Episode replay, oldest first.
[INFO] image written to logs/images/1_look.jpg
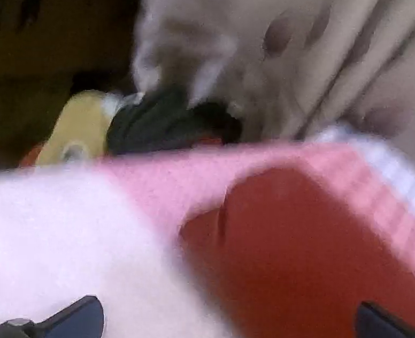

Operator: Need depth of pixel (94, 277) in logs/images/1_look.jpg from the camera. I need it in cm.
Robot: Around 15.9 cm.
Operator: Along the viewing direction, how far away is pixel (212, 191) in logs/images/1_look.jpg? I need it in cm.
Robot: Around 23.8 cm.
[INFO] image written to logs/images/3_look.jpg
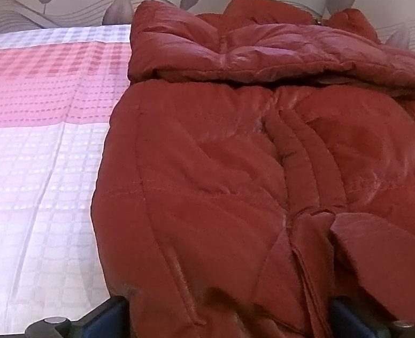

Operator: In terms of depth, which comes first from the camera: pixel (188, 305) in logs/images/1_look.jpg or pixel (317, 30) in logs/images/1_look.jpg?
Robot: Pixel (188, 305) in logs/images/1_look.jpg.
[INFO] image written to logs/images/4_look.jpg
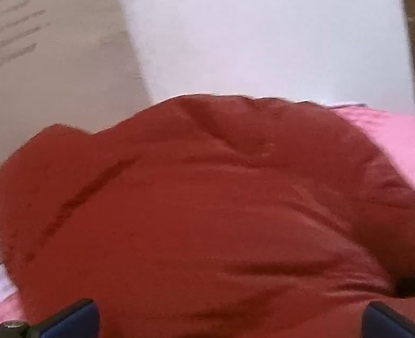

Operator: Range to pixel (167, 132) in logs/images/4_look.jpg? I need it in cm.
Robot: Around 29.2 cm.
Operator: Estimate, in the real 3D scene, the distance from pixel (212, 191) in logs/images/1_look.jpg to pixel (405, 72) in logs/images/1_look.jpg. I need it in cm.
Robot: Around 37.1 cm.
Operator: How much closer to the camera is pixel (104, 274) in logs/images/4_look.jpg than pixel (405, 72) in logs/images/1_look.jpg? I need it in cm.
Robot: 26.9 cm.
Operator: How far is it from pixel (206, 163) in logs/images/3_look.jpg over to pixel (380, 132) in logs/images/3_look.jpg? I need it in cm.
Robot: Around 11.3 cm.
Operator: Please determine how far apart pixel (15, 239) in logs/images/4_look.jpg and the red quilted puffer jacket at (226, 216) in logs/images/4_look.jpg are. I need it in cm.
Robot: Around 16.9 cm.
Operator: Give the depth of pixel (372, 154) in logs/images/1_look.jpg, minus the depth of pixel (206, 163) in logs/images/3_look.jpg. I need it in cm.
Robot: 19.5 cm.
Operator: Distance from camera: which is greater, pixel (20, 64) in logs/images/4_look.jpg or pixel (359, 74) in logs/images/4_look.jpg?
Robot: Pixel (359, 74) in logs/images/4_look.jpg.
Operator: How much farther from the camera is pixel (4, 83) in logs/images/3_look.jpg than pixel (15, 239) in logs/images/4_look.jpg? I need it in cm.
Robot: 12.9 cm.
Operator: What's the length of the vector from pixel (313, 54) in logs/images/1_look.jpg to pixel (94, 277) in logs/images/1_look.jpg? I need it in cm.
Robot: Around 46.0 cm.
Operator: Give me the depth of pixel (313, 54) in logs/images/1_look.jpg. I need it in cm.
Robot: Around 52.6 cm.
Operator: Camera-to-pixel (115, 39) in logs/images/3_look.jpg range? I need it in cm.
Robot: Around 58.2 cm.
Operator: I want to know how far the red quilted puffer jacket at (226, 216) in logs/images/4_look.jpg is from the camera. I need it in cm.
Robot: Around 22.1 cm.
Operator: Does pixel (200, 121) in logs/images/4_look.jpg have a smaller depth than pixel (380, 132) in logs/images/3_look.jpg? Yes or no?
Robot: No.
